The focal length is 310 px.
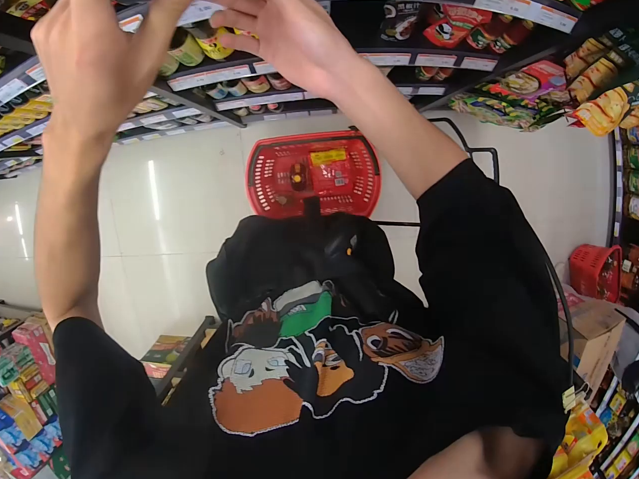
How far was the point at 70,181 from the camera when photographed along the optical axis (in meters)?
0.161

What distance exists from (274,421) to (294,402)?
0.024 meters

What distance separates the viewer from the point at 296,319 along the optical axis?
1.138ft

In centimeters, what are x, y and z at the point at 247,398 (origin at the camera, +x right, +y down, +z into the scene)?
(-5.6, 13.7, 23.3)

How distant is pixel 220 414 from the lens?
8.46 inches

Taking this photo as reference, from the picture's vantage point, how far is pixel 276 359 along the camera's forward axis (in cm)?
28.8

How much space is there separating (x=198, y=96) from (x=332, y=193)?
27.19 inches

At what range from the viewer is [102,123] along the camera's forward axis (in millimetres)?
143

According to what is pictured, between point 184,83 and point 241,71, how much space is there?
0.425 ft

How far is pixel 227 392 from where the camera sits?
0.784ft

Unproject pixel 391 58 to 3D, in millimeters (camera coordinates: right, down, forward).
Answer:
(167, -372, 557)

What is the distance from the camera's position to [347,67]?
0.791ft

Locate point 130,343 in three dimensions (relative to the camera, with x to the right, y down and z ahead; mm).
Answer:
(-985, 588, 1357)

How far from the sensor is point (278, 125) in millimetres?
1262

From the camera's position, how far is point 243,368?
274 millimetres
